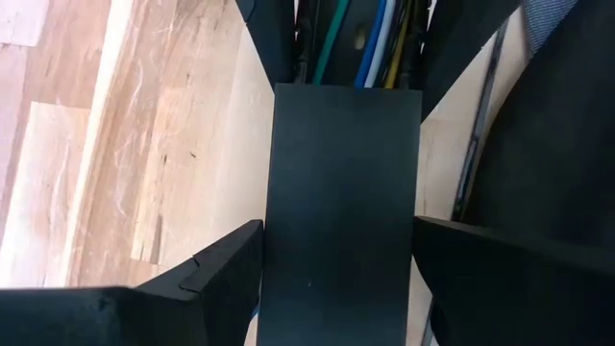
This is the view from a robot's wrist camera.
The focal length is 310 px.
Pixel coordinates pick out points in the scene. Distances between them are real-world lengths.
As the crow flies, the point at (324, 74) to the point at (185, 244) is 11.7 centimetres.
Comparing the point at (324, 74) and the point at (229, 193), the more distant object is the point at (229, 193).
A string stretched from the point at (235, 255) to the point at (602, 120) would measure 15.8 centimetres.
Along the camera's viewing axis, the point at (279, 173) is 10.3 centimetres out.
